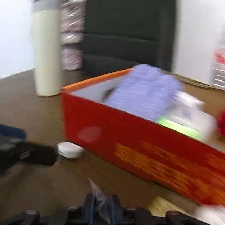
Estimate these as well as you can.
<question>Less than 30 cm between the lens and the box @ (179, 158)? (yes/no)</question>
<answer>Yes</answer>
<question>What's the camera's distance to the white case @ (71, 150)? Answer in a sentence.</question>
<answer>The camera is 21.7 cm from the white case @ (71, 150).</answer>
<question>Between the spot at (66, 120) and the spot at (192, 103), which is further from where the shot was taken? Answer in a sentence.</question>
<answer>My answer is the spot at (192, 103).</answer>
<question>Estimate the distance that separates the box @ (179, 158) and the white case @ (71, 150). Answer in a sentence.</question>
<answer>I'd say 12.1 cm.</answer>
